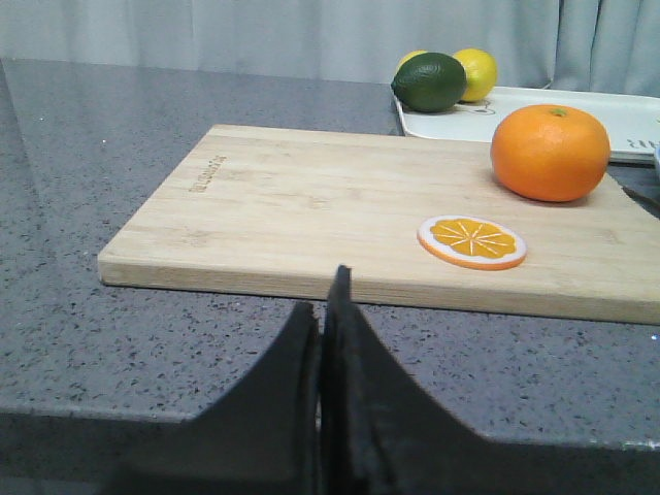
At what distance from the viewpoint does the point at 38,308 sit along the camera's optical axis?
23.9 cm

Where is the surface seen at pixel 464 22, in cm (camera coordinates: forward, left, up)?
(71.8, -18.9, 28.6)

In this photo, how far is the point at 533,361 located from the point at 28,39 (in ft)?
2.704

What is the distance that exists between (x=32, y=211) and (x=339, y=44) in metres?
0.528

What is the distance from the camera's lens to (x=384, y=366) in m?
0.090

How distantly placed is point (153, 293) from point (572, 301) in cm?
20.8

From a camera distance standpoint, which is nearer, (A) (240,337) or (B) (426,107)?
(A) (240,337)

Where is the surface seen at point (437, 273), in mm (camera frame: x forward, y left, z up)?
(256, -54, -25)

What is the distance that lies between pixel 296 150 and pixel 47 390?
262 mm

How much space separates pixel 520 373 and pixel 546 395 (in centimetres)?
1.3

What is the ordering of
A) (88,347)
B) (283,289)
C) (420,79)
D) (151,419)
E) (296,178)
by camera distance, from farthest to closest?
(420,79), (296,178), (283,289), (88,347), (151,419)

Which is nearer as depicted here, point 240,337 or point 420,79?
point 240,337

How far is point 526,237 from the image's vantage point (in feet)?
0.974

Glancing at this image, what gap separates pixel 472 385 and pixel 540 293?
68 millimetres

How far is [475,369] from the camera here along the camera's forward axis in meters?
0.218

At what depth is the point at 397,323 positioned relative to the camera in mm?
243

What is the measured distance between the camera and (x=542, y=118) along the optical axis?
13.21 inches

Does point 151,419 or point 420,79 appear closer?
point 151,419

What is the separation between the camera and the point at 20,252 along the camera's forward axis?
28.3cm

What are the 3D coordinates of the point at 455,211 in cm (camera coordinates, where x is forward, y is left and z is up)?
(32.4, -8.0, 0.8)

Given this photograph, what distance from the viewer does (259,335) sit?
0.230 m

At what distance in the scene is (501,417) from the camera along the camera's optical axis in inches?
7.70

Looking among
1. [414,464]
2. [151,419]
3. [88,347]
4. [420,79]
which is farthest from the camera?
[420,79]
